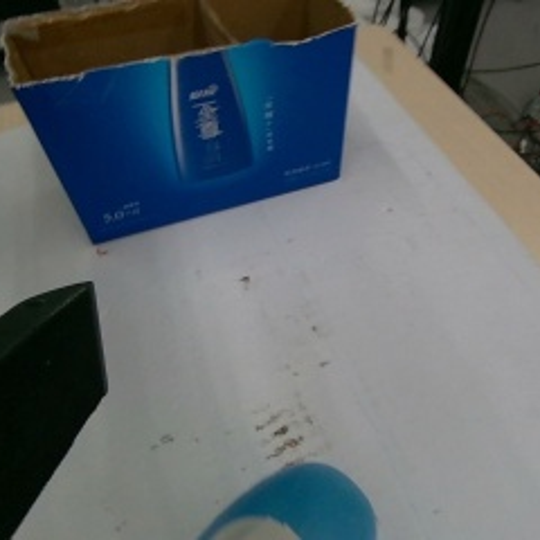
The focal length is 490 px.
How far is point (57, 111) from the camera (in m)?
0.340
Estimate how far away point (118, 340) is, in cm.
39.0
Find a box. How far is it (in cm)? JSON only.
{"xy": [183, 93], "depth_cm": 36.1}
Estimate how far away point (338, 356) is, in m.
0.381
